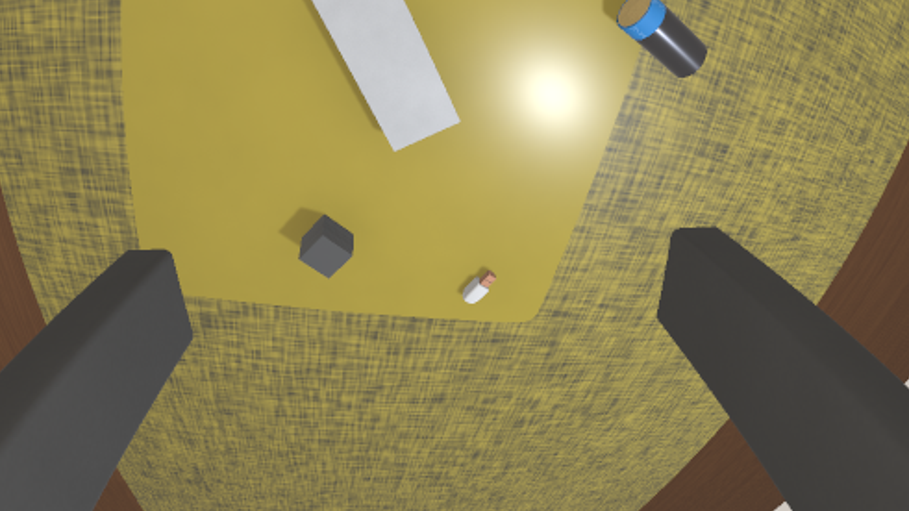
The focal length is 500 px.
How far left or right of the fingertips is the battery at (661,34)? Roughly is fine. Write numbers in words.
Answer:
Sixteen centimetres to the right.
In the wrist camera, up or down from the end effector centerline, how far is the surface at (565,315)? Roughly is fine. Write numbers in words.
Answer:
Twenty centimetres down.
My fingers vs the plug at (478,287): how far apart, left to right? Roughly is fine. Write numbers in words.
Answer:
Five centimetres to the right.
